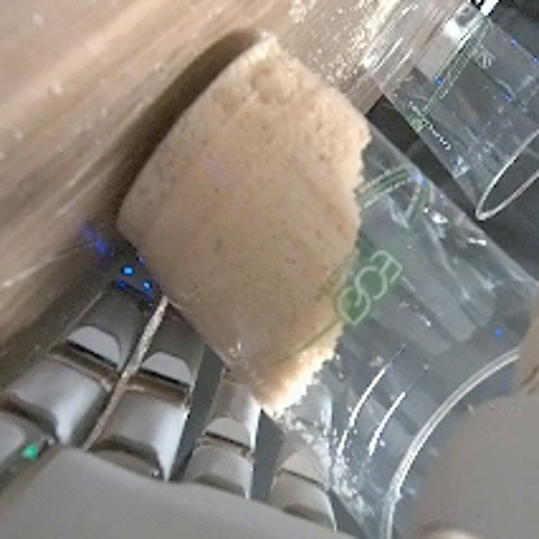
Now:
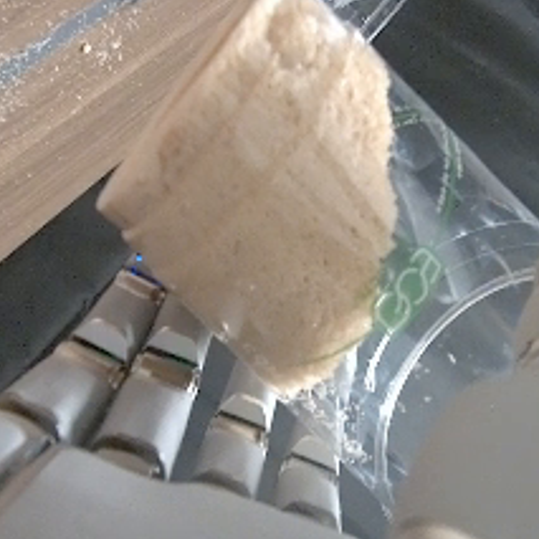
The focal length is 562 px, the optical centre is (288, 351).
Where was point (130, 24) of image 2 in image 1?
hidden
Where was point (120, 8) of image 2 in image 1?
hidden
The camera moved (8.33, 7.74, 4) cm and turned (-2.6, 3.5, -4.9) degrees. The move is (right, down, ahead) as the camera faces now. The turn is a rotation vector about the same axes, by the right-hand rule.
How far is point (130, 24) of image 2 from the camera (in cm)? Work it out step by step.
Match in image 1: hidden, so can't triangulate
Depth ≈ 39.2 cm
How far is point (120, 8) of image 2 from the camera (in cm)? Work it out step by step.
Match in image 1: hidden, so can't triangulate
Depth ≈ 36.3 cm
